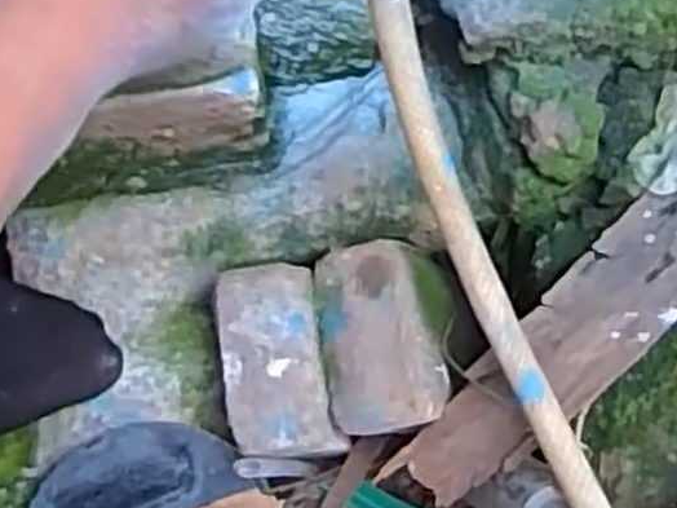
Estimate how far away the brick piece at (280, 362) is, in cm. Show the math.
Opposite edges: (251, 266), (293, 461)
Actual size ≈ 11.5 cm
Size in the image = √((293 − 251)² + (461 − 266)²) = 199 px
Focal length ≈ 1010 px
Distance from the camera = focal length × actual size ÷ size in the image = 1010 × 11.5 ÷ 199 = 58.4 cm
